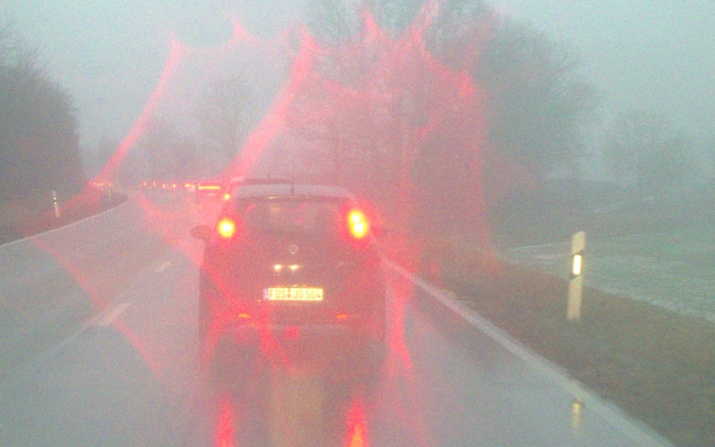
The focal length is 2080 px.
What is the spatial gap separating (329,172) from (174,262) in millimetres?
1506

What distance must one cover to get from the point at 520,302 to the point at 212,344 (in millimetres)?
4805

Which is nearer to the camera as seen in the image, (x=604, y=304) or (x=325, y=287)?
(x=325, y=287)

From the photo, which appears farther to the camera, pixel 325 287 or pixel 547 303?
pixel 547 303

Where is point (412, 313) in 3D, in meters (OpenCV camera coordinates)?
(0.47, 0.75, 17.52)

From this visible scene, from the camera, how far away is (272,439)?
17.5m

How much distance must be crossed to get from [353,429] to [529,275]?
3.98 m

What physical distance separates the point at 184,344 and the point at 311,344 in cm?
115

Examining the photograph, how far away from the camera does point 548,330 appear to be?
20.8m

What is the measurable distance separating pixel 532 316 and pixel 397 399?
3.72 metres

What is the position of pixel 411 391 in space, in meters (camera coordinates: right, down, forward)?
(0.44, 1.39, 17.39)

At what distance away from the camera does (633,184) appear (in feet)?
68.1

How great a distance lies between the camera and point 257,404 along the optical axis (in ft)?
57.3

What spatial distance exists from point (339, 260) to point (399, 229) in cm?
57

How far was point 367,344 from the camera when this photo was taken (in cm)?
1757

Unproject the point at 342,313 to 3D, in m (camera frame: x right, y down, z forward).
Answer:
(-0.13, 0.75, 17.54)

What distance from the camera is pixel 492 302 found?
21.0 meters

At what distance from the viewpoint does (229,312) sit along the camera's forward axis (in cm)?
1753

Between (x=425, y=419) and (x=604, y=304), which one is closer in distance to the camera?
(x=425, y=419)

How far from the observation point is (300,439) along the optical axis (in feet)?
57.1

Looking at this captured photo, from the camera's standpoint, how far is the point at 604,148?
68.0 feet
